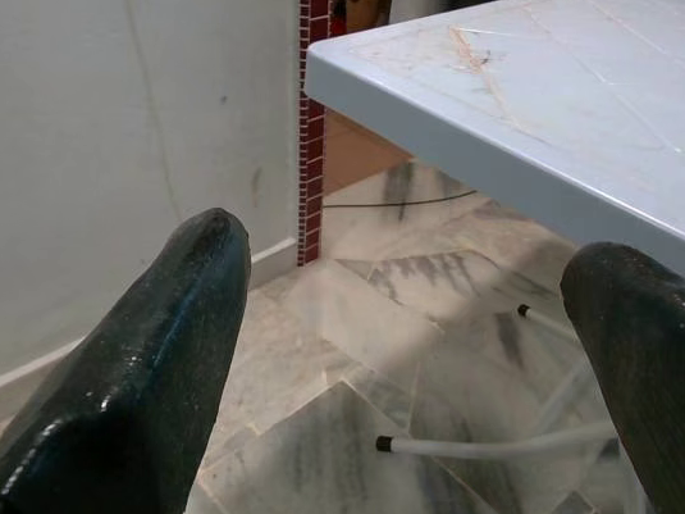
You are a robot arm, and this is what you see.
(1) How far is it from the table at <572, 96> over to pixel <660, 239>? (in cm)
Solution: 16.4 centimeters.
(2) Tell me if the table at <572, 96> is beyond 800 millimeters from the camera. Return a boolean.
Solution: False
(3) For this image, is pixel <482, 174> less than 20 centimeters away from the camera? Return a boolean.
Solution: False
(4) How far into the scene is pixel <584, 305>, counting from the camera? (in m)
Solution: 0.095 meters.
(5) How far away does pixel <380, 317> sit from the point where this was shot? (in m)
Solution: 1.159 meters.
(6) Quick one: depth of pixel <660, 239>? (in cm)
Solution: 27.7 centimeters.
